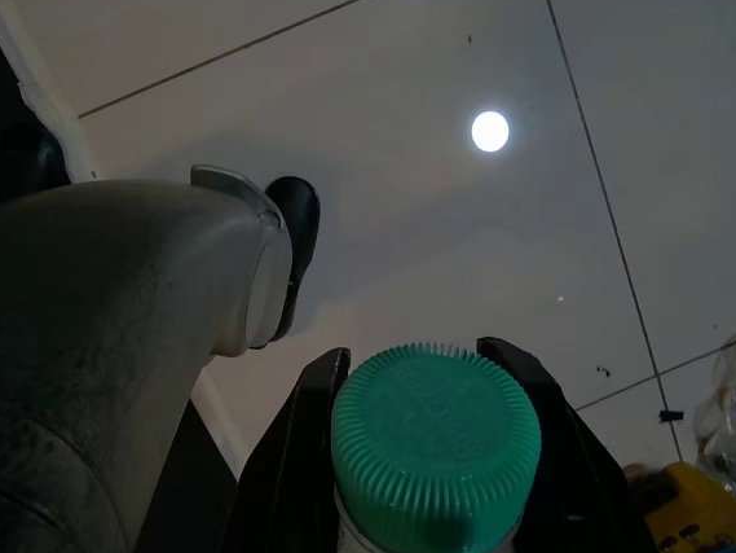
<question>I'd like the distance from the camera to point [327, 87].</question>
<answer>Around 58.3 cm</answer>
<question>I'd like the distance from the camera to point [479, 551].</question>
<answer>Around 6.4 cm</answer>
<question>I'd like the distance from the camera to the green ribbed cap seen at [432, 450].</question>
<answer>Around 6.5 cm</answer>
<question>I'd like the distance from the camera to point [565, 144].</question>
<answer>Around 62.0 cm</answer>
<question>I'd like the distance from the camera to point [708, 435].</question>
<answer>Around 70.1 cm</answer>
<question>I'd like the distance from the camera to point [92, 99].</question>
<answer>Around 56.7 cm</answer>
